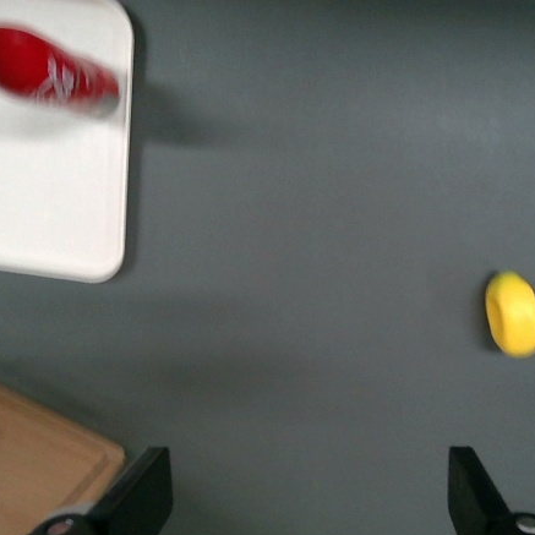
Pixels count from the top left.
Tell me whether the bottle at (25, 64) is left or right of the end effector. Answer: left
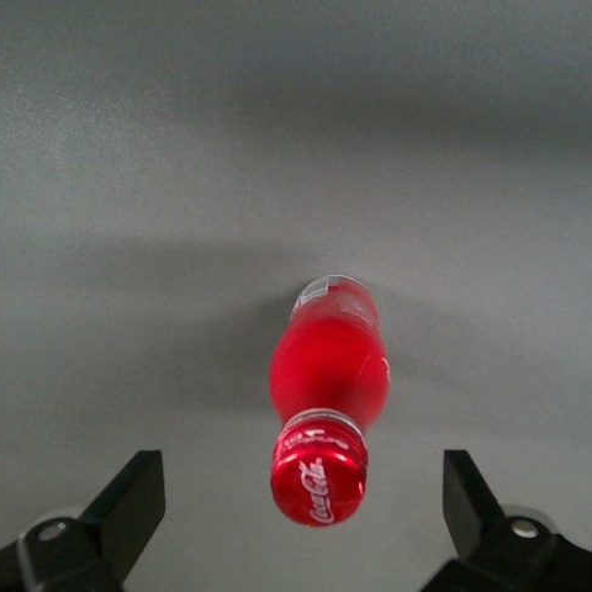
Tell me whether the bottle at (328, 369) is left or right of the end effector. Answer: right
